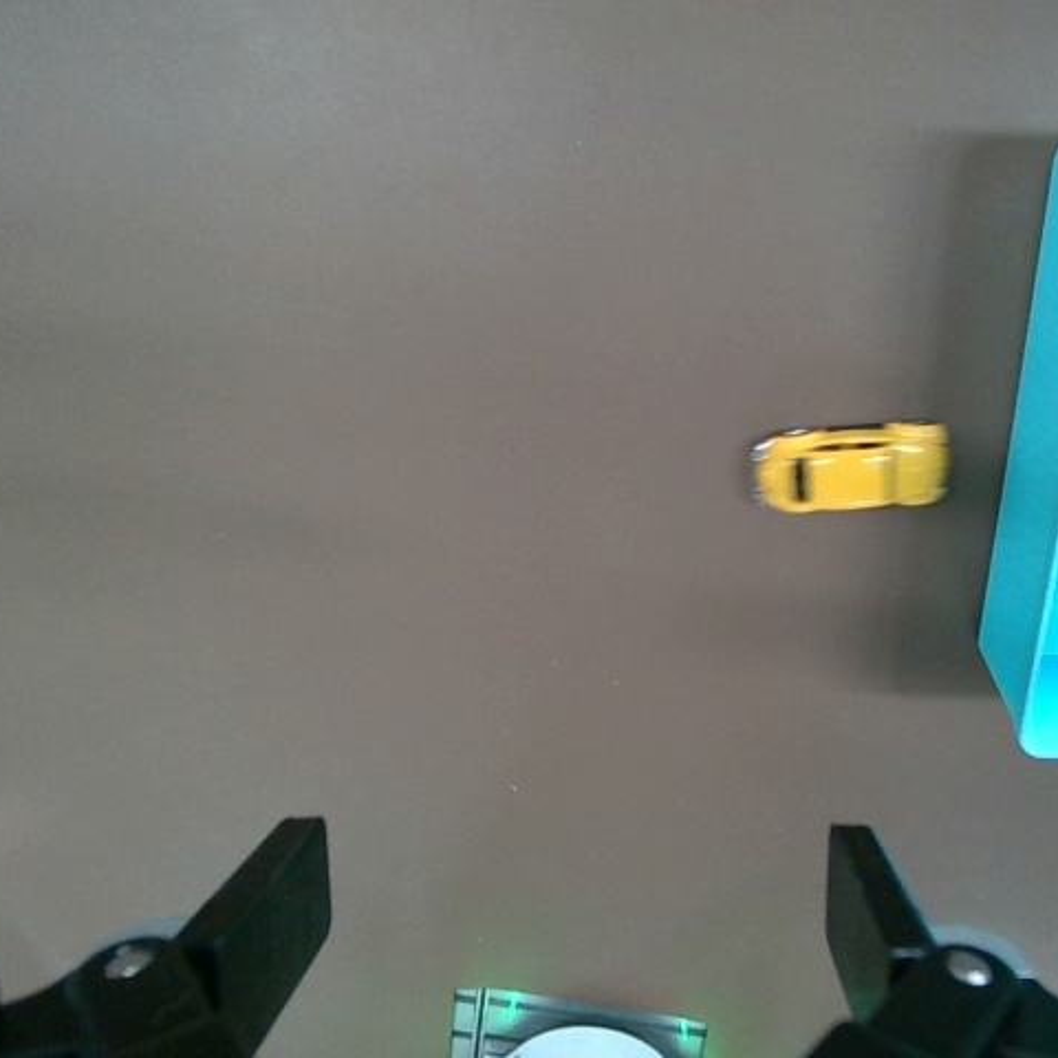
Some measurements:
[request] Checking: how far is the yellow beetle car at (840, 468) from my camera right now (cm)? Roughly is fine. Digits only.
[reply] 48
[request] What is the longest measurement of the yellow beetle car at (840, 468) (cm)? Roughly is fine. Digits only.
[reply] 11
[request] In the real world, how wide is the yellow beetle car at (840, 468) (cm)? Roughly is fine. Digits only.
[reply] 5
